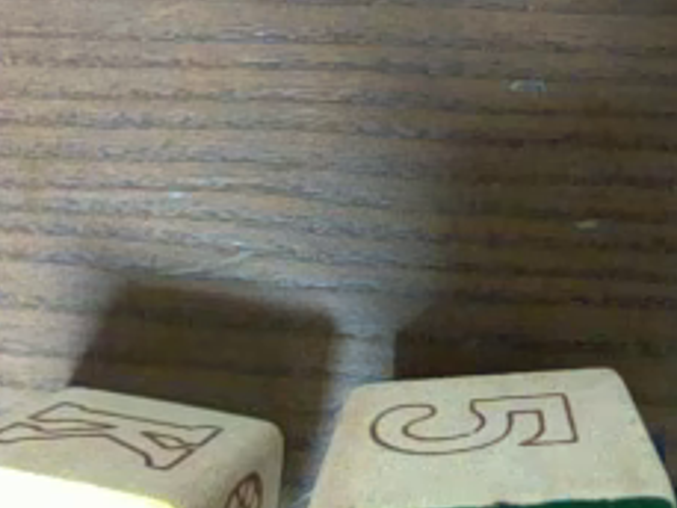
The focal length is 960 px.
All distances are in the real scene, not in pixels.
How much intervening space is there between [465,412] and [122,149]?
0.183 ft

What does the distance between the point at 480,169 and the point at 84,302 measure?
2.05 inches

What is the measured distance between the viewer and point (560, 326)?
0.110m

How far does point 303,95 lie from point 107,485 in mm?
50

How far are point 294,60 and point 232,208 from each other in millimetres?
19

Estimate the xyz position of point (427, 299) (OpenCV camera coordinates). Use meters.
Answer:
(0.011, 0.005, 0.114)

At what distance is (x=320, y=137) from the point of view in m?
0.116

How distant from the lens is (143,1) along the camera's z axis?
0.120 metres

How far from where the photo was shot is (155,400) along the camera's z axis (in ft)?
0.400

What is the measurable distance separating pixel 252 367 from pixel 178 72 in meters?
0.037

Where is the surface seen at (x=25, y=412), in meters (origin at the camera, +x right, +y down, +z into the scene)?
(-0.034, 0.017, 0.111)

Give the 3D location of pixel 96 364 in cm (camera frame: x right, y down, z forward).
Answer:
(-3.0, 1.4, 12.5)

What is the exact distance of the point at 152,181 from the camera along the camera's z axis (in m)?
0.122

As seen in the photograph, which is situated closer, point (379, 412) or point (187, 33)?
point (379, 412)

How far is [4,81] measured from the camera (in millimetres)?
126

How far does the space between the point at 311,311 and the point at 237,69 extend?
31mm

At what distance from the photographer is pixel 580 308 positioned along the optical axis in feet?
0.358

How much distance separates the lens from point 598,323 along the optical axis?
0.109 m

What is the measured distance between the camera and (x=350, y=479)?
8.2 centimetres

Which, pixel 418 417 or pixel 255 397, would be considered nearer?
pixel 418 417

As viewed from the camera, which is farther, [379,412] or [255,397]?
[255,397]
